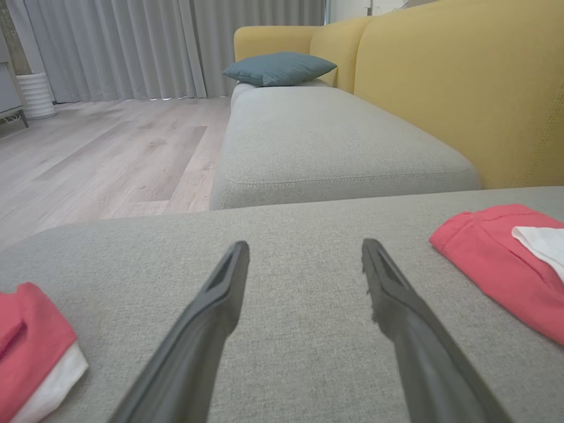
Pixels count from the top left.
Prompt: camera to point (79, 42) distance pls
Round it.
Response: 313 centimetres

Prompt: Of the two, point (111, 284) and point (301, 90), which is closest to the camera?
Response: point (111, 284)

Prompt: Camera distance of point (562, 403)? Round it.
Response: 14 centimetres

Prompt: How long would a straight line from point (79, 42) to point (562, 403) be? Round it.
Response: 420 centimetres

